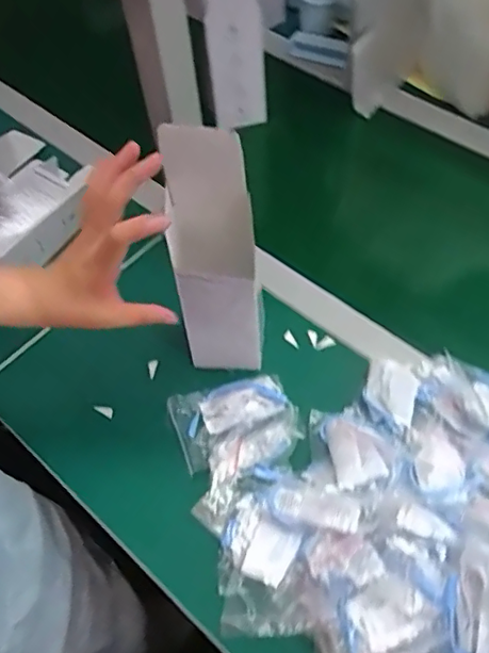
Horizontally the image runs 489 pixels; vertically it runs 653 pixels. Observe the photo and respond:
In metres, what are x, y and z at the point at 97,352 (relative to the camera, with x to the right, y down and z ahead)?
(-0.156, 0.027, 0.633)

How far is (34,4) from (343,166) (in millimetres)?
795

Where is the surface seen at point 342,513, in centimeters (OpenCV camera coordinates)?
(8.2, 15.7, 49.5)

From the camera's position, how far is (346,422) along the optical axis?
1.863 feet

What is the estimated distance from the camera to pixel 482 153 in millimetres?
777

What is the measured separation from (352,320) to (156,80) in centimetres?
31.5

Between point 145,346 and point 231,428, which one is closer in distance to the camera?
point 231,428

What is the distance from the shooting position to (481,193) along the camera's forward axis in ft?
2.422

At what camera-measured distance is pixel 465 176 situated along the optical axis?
73.5 centimetres

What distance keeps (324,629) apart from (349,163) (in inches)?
23.70

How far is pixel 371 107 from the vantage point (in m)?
0.848

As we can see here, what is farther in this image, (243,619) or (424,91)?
(424,91)

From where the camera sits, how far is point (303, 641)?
467mm

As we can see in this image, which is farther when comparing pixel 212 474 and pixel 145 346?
pixel 145 346

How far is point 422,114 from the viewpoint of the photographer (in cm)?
82.3

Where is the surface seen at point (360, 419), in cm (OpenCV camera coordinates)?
(11.0, 8.8, 56.4)

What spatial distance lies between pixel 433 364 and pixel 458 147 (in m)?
0.341

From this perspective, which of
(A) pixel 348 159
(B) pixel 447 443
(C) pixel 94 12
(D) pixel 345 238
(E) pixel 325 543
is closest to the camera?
(E) pixel 325 543

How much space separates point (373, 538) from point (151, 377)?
0.915 feet

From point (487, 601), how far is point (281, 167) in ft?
2.259

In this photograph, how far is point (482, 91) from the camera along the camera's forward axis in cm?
76.7

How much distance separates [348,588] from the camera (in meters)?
0.463

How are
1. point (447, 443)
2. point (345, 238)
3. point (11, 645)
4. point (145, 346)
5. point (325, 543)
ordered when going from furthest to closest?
point (345, 238) → point (145, 346) → point (447, 443) → point (325, 543) → point (11, 645)
